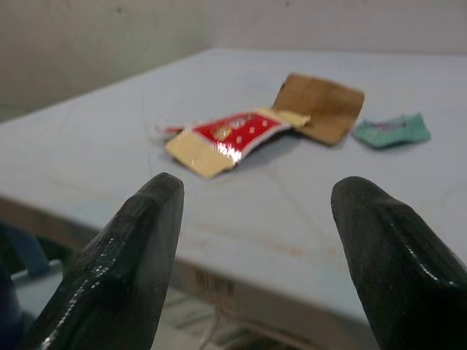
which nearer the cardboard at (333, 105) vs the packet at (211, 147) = packet
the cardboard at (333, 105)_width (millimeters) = 109
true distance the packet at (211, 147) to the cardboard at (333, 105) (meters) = 0.169
